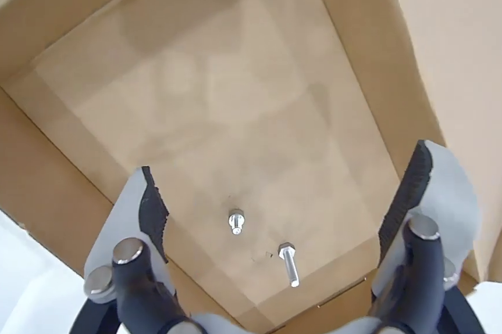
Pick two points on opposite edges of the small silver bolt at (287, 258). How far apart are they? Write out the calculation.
Real span ≈ 3.8 cm
Opposite edges: (285, 243), (291, 286)
Apparent span = sqrt((291 - 285)^2 + (286 - 243)^2) = 43 px
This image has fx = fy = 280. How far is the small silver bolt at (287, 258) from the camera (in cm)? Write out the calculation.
Distance from the camera = focal length * real span / apparent span = 280 * 3.8 / 43 = 24.7 cm
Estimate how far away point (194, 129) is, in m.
0.20
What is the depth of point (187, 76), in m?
0.18
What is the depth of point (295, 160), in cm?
22.1
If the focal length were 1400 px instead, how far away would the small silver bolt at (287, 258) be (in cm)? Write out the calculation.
Distance from the camera = focal length * real span / apparent span = 1400 * 3.8 / 43 = 123.7 cm
